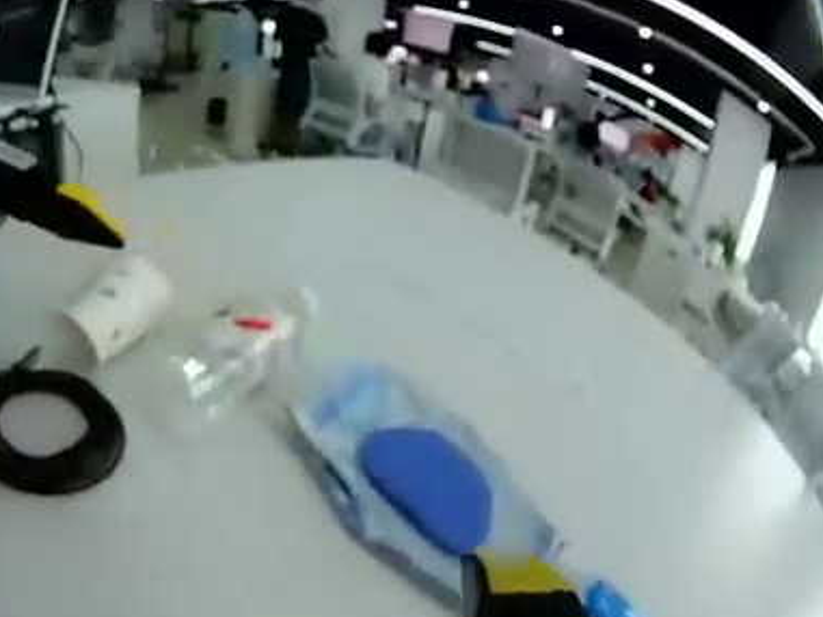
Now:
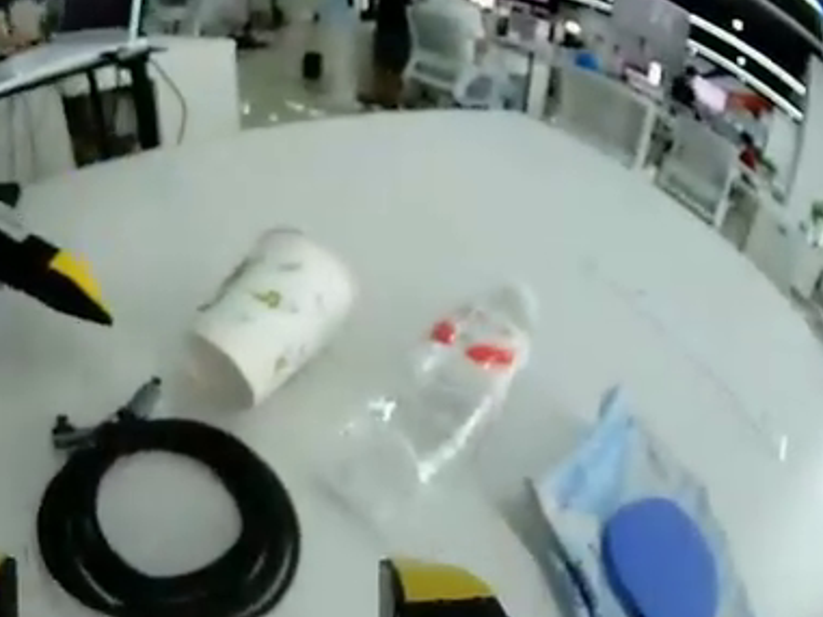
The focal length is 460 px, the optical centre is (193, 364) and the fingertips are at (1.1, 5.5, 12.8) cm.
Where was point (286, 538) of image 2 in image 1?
[116, 437]
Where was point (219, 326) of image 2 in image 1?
[78, 309]
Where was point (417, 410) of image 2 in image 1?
[204, 363]
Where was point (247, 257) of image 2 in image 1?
[101, 269]
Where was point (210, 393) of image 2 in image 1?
[73, 354]
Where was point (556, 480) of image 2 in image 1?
[309, 407]
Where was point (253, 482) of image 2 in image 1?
[97, 405]
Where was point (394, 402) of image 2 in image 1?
[185, 356]
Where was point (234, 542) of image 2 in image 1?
[82, 437]
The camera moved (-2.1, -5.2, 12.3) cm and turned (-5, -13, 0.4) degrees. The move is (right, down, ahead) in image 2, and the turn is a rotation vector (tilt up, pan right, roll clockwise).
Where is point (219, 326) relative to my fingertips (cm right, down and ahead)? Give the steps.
Same point in image 1: (78, 309)
Lens distortion: small
Corrected for the turn = (78, 309) rotated by (5, 13, -0.4) degrees = (183, 270)
Shift in y = 270 - 326 = -56 px
Pixels from centre = 270 - 364 = -94 px
Depth = (focal length × move down - pixels from centre × move ahead) / shift = (460 × (-5.2) - (-94) × 12.3) / (-56) = (-2392 - (-1156.2)) / (-56) = -1235.8 / (-56) = 22.1 cm
Right of the camera = (x - centre x) × depth / focal length = (219 - 193) × 22.1 / 460 = 1.2 cm
Down from the camera = (y - centre y) × depth / focal length = (326 - 364) × 22.1 / 460 = -1.8 cm
Offset = (right, down, depth) - fingertips = (1.2, -1.8, 22.1) - (1.1, 5.5, 12.8) = (0.1, -7.3, 9.3) cm
Between the fingers? no
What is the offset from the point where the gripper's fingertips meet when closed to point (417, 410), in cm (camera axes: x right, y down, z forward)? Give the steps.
Same point in image 1: (204, 363)
Lens distortion: too large to triangulate
Depth by eye ≈ 17.4 cm
Right of the camera ≈ 9.3 cm
Down from the camera ≈ 1.9 cm
Offset = (right, down, depth) - fingertips = (9.3, 1.9, 17.4) - (1.1, 5.5, 12.8) = (8.2, -3.6, 4.6) cm
Between the fingers? no
